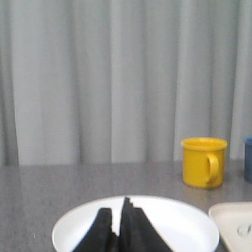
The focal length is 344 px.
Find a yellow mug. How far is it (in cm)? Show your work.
Pixel: (204, 162)
Edges: (183, 163), (224, 163)
Apparent span = 224 - 183 = 41 px
True span: about 6.7 cm
Distance from the camera = focal length * true span / apparent span = 344 * 6.7 / 41 = 56.2 cm
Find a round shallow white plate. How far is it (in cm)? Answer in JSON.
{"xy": [173, 229], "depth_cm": 42.7}
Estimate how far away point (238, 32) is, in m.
0.689
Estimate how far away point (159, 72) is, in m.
0.708
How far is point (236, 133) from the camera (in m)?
0.730
